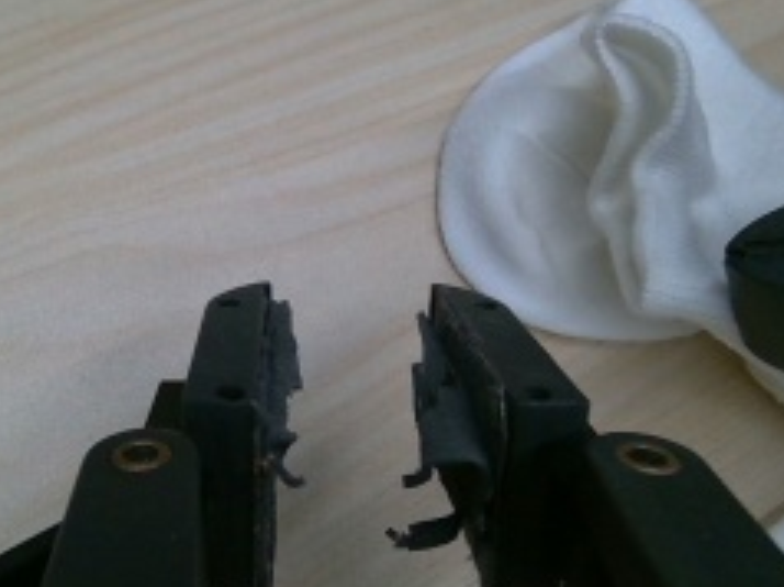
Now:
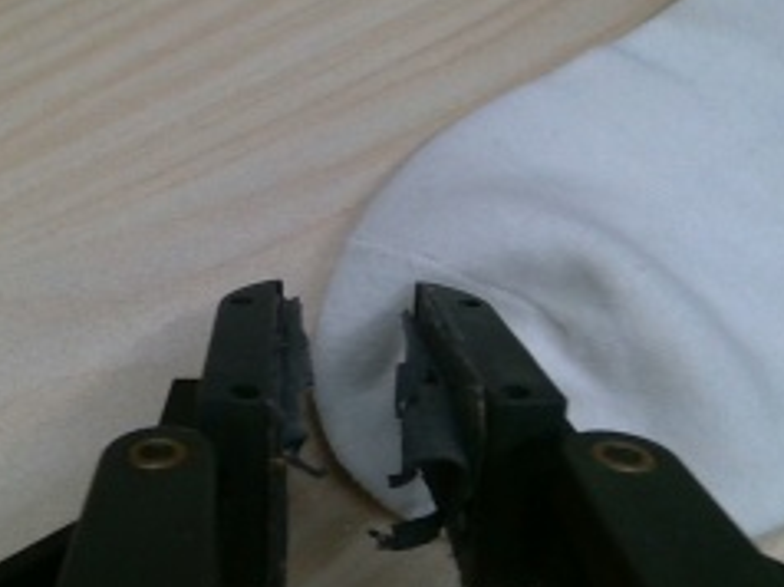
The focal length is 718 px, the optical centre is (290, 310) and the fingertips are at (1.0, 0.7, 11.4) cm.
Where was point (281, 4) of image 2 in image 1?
[341, 46]
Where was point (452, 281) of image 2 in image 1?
[470, 283]
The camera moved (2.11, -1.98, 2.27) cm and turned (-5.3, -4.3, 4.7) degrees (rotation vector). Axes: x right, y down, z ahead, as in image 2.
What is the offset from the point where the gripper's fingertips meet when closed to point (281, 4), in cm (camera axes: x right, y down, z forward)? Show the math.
Same point in image 1: (341, 46)
Lens distortion: small
Corrected for the turn = (341, 46) rotated by (5.3, 4.3, -4.7) degrees = (373, -40)
Parallax in x = 373 - 281 = 92 px
Pixels from centre = 373 - 290 = 83 px
Depth = (focal length × move right - pixels from centre × move ahead) / parallax = (718 × 2.11 - 83 × 2.27) / 92 = (1514.98 - 188.41) / 92 = 1326.57 / 92 = 14.4 cm
Right of the camera = (x - centre x) × depth / focal length = (281 - 290) × 14.4 / 718 = -0.2 cm
Down from the camera = (y - centre y) × depth / focal length = (4 - 310) × 14.4 / 718 = -6.1 cm
Offset = (right, down, depth) - fingertips = (-0.2, -6.1, 14.4) - (1.0, 0.7, 11.4) = (-1.2, -6.8, 3.0) cm
Between the fingers? no
